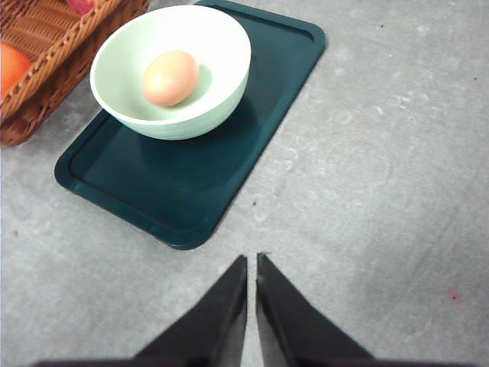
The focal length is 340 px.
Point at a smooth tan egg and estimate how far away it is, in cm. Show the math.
Location: (170, 78)
Edges: (148, 100), (192, 56)
Apparent size = √((192 - 148)² + (100 - 56)²) = 62 px
Actual size ≈ 5.5 cm
Distance from the camera = focal length · actual size / apparent size = 340 · 5.5 / 62 = 30.2 cm
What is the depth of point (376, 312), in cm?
24.1
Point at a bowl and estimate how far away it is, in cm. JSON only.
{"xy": [204, 32], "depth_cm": 32.4}
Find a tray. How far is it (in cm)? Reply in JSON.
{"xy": [173, 189], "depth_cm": 29.6}
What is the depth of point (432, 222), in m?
0.266
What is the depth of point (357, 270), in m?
0.255
